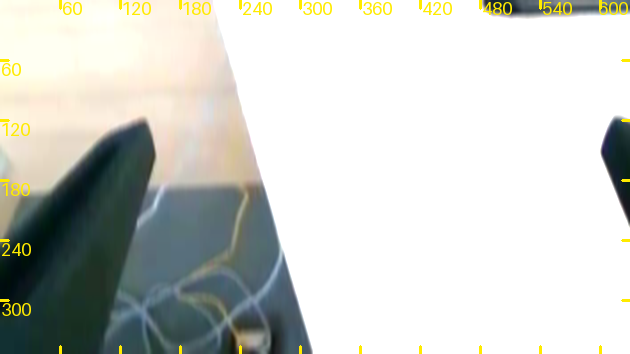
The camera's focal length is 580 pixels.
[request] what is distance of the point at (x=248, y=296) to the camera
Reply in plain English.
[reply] The distance between the lens and the point at (x=248, y=296) is 115.5 centimeters.
